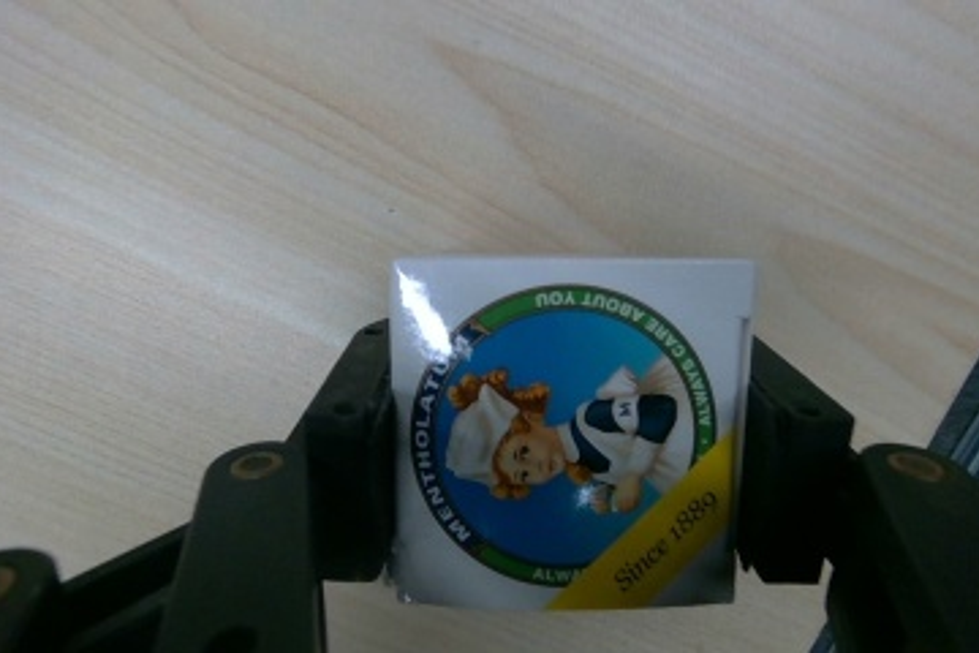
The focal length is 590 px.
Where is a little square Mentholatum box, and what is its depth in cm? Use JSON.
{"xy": [572, 360], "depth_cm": 7.6}
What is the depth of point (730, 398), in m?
0.077
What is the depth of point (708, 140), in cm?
13.2
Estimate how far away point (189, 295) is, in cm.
13.3
